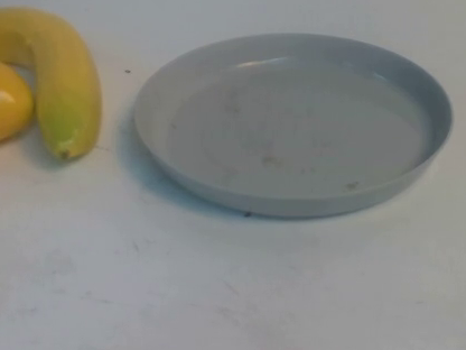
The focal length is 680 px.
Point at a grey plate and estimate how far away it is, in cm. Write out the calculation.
Location: (292, 119)
Edges: (134, 126), (450, 126)
Size in pixels = 450 - 134 = 316 px
True size ≈ 18.8 cm
Distance from the camera = focal length · true size / size in pixels = 680 · 18.8 / 316 = 40.5 cm
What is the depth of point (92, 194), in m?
0.375
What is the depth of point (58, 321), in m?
0.304
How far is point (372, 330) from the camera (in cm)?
30.5
